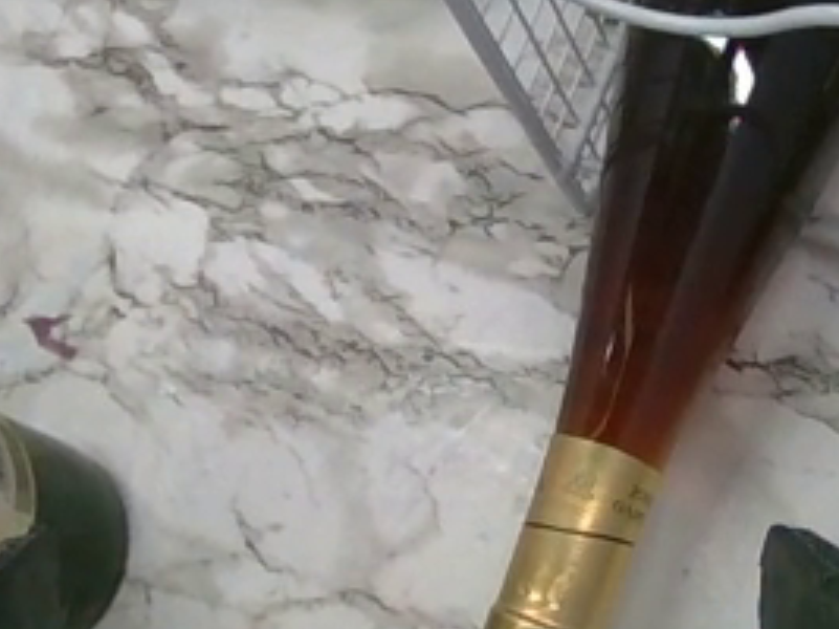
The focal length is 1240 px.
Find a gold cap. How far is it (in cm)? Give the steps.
Position in the image: (592, 495)
Endpoints: (517, 548), (620, 586)
Size in the image = √((620 - 517)² + (586 - 548)²) = 110 px
Real size ≈ 2.7 cm
Distance = focal length × real size / size in the image = 1240 × 2.7 / 110 = 30.4 cm
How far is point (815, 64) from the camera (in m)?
0.302
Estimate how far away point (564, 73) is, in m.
0.399
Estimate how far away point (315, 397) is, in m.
0.395
